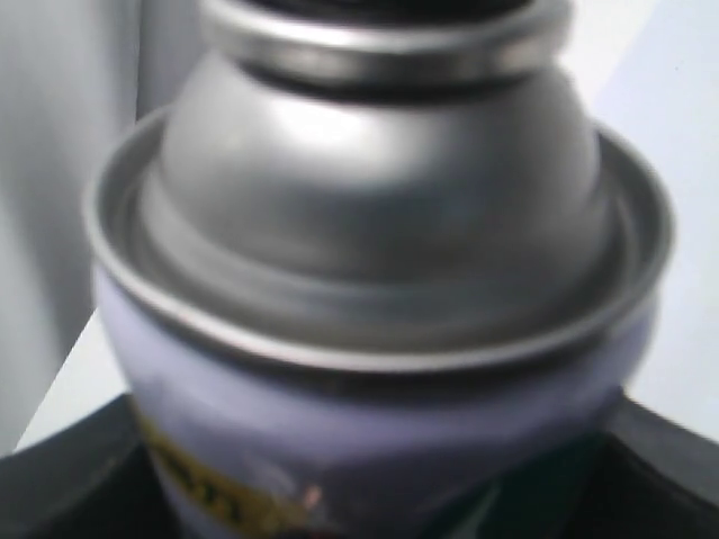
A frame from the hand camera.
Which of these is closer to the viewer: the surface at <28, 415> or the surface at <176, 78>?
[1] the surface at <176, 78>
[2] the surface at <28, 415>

1

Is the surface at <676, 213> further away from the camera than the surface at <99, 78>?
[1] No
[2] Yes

1

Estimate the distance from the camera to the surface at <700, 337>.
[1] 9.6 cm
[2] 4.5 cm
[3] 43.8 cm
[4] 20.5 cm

4

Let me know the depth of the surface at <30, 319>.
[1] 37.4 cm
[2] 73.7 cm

2

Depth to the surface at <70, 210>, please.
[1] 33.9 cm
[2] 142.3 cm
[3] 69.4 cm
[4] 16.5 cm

3

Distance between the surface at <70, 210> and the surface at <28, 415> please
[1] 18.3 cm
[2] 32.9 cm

2

